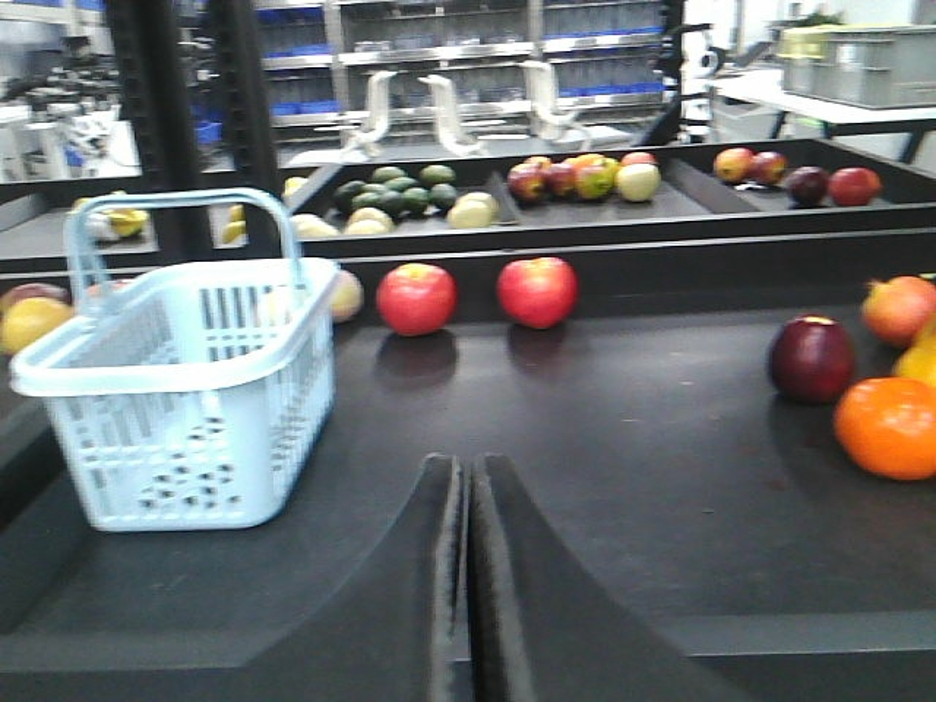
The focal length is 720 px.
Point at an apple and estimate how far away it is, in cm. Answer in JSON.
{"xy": [537, 288], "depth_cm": 88.2}
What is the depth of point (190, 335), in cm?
74.9
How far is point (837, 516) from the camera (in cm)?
53.8
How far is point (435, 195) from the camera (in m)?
1.510
